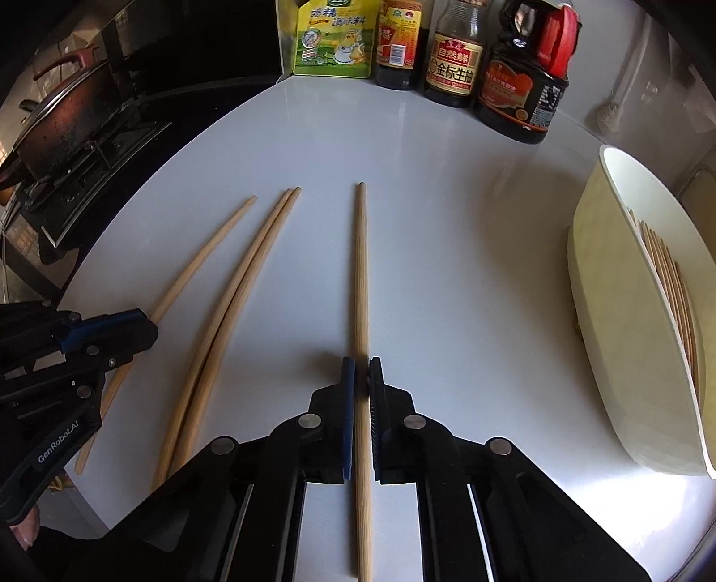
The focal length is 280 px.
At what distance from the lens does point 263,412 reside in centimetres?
11.9

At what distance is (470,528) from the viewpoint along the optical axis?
0.04 meters

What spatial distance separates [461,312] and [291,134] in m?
0.22

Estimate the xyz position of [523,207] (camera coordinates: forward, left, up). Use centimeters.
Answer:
(19.1, -13.7, 8.2)

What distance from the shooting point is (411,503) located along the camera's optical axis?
0.10m

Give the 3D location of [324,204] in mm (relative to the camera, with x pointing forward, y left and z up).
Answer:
(177, 24, 68)

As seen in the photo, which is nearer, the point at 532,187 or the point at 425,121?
the point at 532,187

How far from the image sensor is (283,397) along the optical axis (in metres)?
0.12

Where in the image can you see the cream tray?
[627, 357]

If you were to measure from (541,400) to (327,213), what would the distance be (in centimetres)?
17.6

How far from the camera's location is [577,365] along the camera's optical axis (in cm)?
13.4

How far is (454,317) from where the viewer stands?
0.475ft

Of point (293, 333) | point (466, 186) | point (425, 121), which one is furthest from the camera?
point (425, 121)

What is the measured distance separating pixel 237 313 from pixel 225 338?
0.050 ft

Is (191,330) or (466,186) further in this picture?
(466,186)

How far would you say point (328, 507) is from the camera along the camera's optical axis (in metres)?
0.10

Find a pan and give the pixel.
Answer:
(62, 121)

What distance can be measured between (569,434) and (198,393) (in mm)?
208

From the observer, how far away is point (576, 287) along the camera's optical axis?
13.9cm
